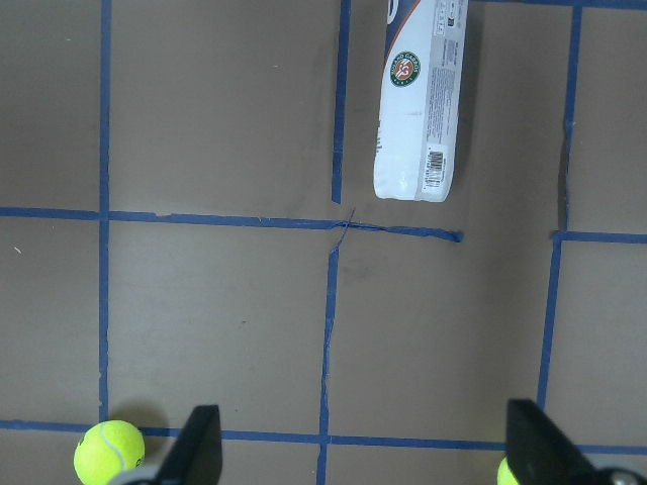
From the viewpoint of this photo, the surface at (285, 72) is 48 centimetres away.
Seen from the camera, the surface at (142, 456) lies at a depth of 49 centimetres.
The camera sees the surface at (374, 236) at a depth of 50 centimetres.
Looking through the camera, the surface at (452, 288) is about 50 centimetres away.
The depth at the surface at (341, 293) is 50 centimetres.
Going straight from the surface at (285, 72) to the surface at (341, 293) covers 24 centimetres.
The surface at (278, 32) is at a depth of 48 centimetres.
